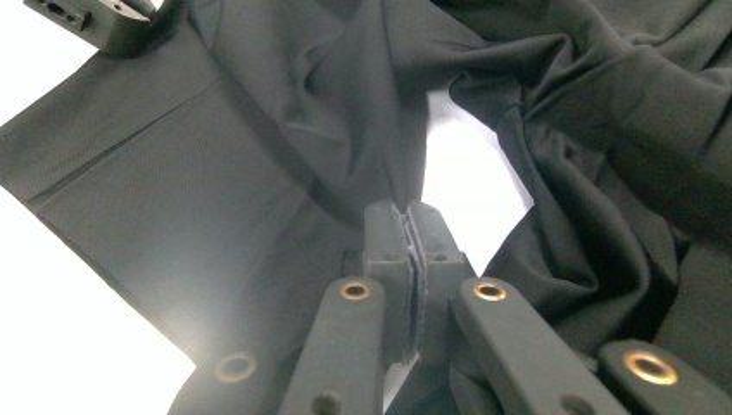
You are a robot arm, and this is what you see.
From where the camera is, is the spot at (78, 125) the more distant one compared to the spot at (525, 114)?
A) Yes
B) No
A
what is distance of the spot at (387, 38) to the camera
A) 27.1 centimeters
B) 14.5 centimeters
B
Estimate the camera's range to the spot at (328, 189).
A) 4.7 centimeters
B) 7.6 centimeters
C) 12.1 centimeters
C
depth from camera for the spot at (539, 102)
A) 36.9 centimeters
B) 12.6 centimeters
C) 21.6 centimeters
B
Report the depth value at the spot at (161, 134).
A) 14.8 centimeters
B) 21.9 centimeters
A
